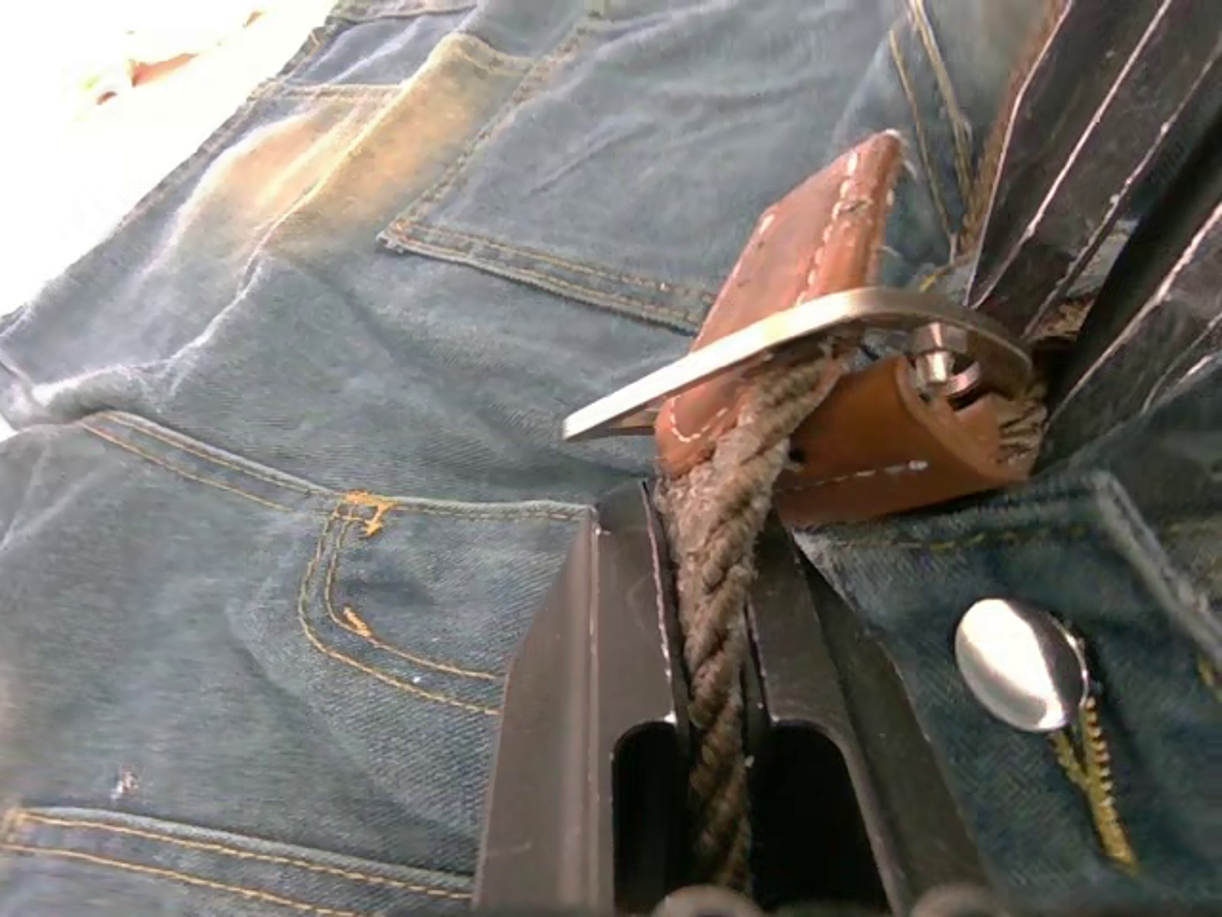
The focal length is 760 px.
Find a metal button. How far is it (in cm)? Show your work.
Location: (1020, 660)
Edge pixels: (989, 712), (1051, 618)
Span in the image = √((1051 − 989)² + (712 − 618)²) = 113 px
Physical span ≈ 1.4 cm
Depth = focal length × physical span ÷ span in the image = 760 × 1.4 ÷ 113 = 9.4 cm
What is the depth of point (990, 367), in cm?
8.4
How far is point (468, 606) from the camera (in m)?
0.15
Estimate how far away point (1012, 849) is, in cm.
9.2
